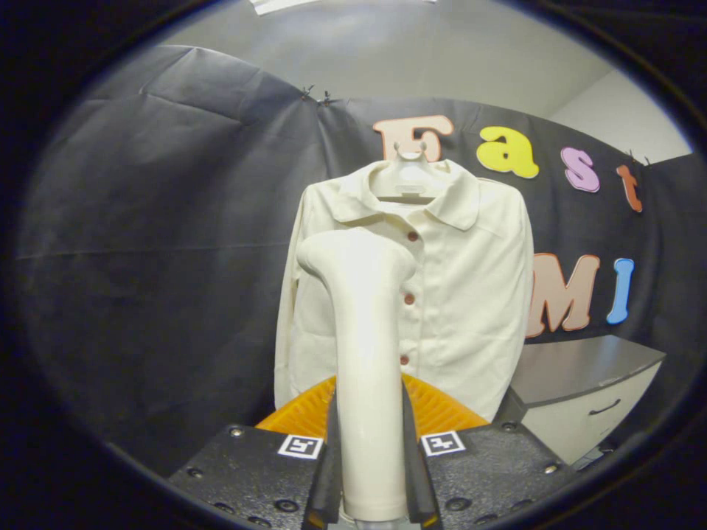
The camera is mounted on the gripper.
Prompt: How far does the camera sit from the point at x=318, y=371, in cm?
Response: 34.2 centimetres

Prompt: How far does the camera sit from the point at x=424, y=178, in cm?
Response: 36.0 centimetres

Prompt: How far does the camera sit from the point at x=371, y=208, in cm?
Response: 34.2 centimetres

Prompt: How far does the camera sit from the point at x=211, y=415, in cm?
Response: 35.5 centimetres

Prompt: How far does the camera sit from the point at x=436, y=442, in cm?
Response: 5.6 centimetres

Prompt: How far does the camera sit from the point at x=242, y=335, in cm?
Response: 46.8 centimetres

